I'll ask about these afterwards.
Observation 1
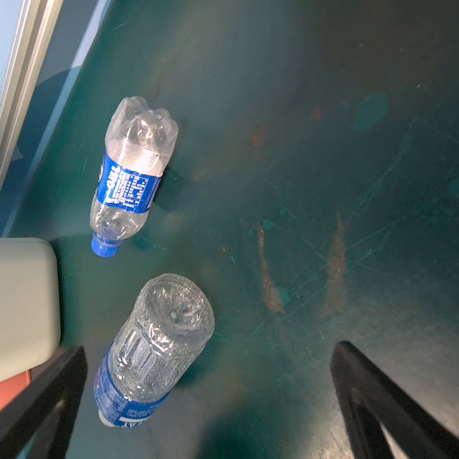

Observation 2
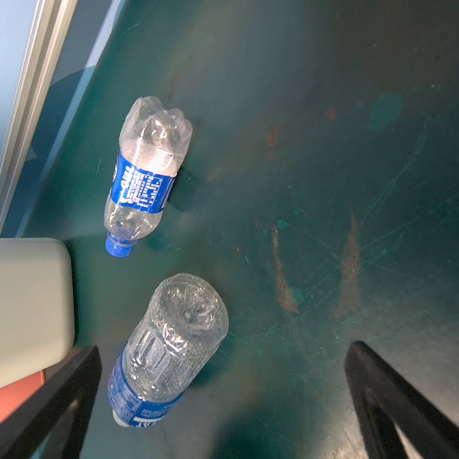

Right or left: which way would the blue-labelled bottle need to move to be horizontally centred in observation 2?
right
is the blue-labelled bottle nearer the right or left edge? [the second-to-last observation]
left
